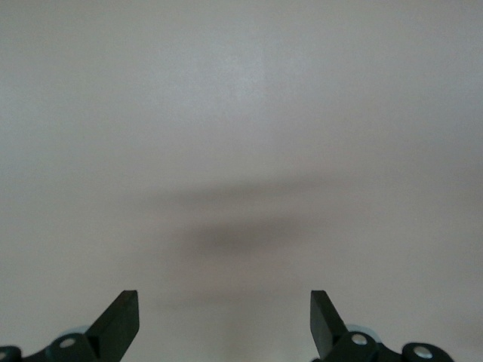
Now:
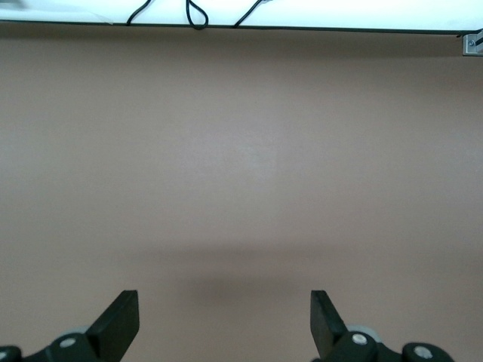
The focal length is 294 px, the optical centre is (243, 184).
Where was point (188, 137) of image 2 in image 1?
[150, 41]
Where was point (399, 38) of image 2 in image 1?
out of view
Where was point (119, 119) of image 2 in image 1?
[60, 27]
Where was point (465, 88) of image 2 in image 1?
out of view
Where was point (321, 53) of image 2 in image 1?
out of view
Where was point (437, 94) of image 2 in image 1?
out of view
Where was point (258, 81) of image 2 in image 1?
out of view
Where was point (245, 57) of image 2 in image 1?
out of view
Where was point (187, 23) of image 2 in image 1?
out of view
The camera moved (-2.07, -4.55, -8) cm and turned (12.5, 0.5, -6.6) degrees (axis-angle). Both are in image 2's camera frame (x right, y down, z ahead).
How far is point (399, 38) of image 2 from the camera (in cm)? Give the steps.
Match in image 1: out of view, so can't triangulate
Depth by eye ≈ 58.8 cm
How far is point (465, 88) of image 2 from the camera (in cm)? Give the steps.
Match in image 1: out of view, so can't triangulate
Depth by eye ≈ 58.9 cm
